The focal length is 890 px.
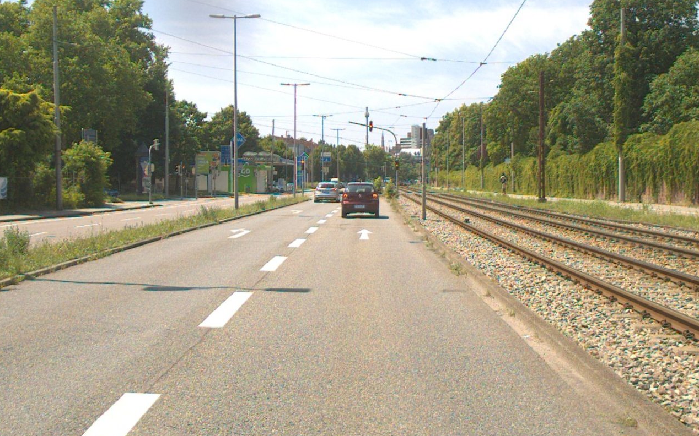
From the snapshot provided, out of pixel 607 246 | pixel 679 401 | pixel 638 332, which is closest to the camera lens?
pixel 679 401

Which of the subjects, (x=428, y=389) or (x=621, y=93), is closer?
(x=428, y=389)

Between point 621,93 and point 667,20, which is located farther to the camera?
point 667,20

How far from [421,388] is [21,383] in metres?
3.00

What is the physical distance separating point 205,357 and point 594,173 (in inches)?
2048

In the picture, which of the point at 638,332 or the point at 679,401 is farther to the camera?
the point at 638,332

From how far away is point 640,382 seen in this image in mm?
6267

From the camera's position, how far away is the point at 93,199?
57169mm

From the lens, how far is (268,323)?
30.7ft

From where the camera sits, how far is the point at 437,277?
13.8 m

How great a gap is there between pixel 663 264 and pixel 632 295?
5.36m

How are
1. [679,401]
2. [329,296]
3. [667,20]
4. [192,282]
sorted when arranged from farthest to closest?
[667,20] > [192,282] > [329,296] > [679,401]

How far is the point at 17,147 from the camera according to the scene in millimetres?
45483

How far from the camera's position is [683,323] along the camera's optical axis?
8.75 metres

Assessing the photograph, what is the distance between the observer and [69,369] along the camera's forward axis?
7185 mm

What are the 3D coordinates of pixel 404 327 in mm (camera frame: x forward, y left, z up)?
(9119, -566, -1071)

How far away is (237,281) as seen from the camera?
42.9 feet

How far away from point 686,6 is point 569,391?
55.6 m

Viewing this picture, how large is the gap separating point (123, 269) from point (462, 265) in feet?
19.2

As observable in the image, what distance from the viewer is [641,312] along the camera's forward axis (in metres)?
9.59

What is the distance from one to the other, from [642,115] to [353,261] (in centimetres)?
4636

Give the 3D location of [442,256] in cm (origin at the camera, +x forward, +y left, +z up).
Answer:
(1797, -189, -74)

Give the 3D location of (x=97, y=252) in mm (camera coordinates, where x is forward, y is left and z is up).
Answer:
(17407, 4893, -635)
